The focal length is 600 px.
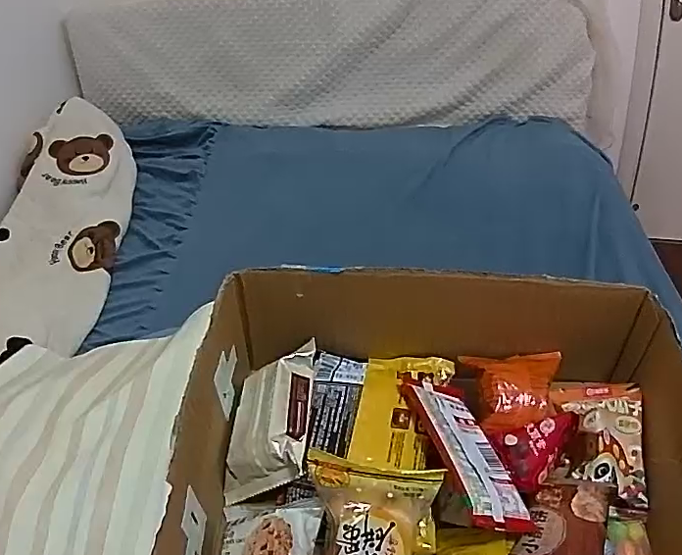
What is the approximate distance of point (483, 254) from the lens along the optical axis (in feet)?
4.01

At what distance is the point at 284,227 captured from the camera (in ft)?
4.46

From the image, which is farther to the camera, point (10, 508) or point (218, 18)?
point (218, 18)

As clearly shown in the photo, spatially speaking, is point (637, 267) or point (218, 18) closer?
point (637, 267)

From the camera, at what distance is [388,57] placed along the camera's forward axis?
1679 millimetres

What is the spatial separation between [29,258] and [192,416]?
1.04 m

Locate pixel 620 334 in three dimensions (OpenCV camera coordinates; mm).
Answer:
(233, 40, 457)

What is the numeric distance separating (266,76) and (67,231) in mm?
778

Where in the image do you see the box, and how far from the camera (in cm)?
(202,412), 38.3 cm

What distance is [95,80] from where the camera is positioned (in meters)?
1.76

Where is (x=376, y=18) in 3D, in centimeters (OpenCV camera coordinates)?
(10.8, -76.4, 163.2)

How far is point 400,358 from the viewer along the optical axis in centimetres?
48.3

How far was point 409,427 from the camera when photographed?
41.9cm

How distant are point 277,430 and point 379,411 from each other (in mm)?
78

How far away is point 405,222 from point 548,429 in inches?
38.36

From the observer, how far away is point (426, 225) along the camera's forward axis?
4.352ft

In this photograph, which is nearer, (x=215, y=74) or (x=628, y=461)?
(x=628, y=461)

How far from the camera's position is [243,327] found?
46.8 cm
